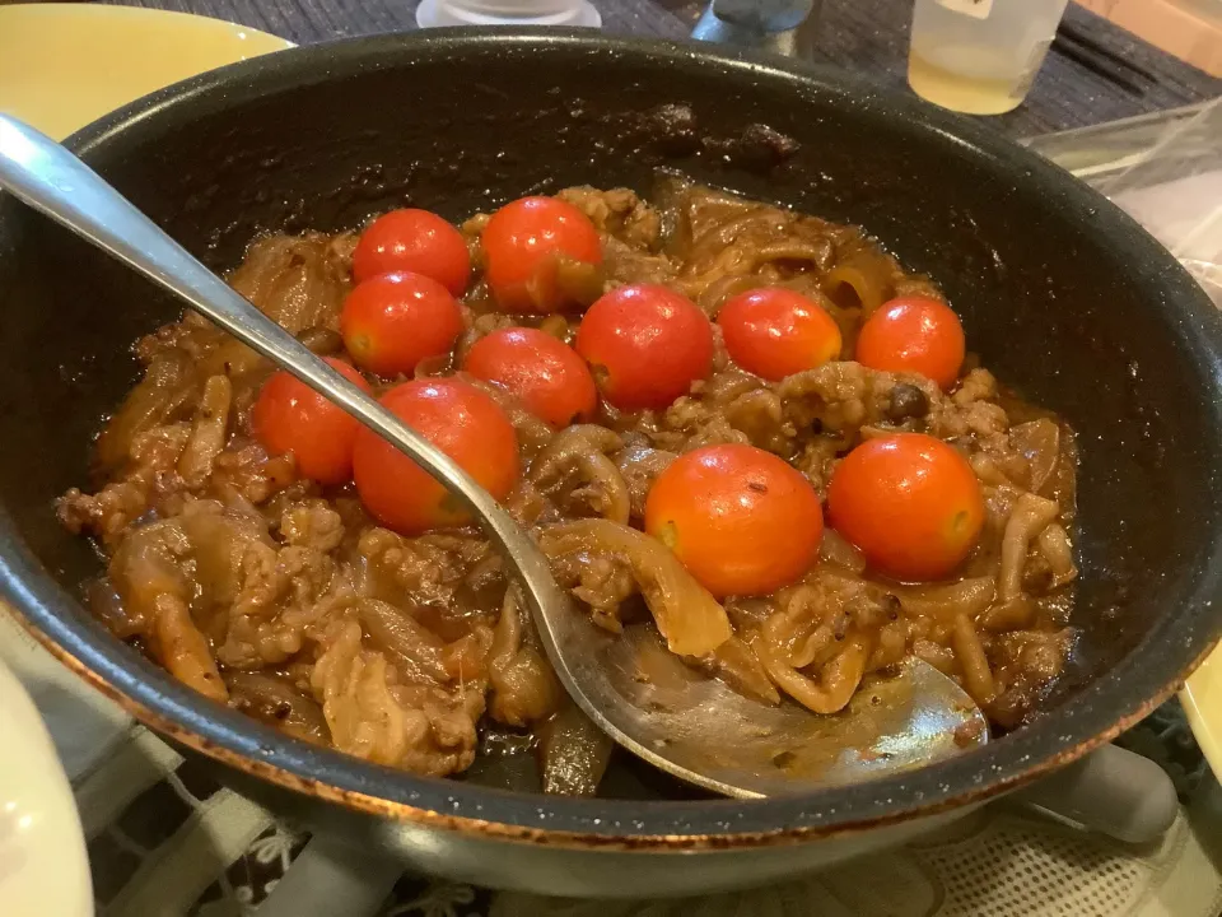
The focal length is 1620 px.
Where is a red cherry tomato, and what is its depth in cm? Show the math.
Location: (736, 518)
Edge pixels: (652, 487), (817, 549)
Span in pixels = sqrt((817 - 652)^2 + (549 - 487)^2) = 176 px
Physical span: about 3.1 cm
Depth = focal length * physical span / span in pixels = 1620 * 3.1 / 176 = 28.5 cm
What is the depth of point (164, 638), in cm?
26.9
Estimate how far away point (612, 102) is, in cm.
36.4
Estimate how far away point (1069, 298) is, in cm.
32.6
